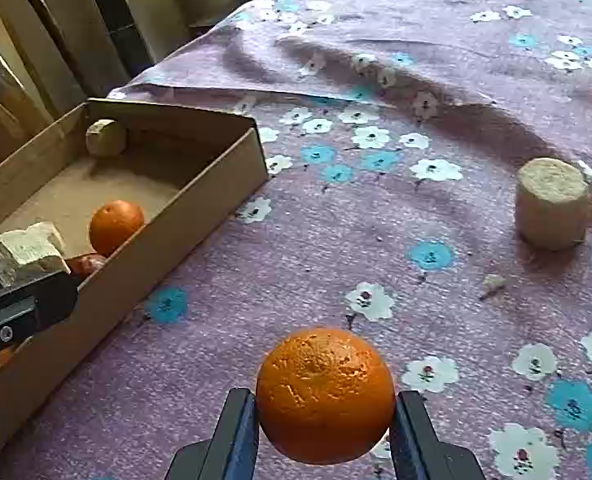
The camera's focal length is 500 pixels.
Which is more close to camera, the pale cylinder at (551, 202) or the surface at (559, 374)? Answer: the surface at (559, 374)
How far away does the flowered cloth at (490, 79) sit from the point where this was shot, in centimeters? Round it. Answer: around 32cm
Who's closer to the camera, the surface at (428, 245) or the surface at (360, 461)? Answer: the surface at (360, 461)
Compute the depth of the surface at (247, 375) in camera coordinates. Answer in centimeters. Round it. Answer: around 21cm
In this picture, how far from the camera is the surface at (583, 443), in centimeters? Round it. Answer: around 14cm
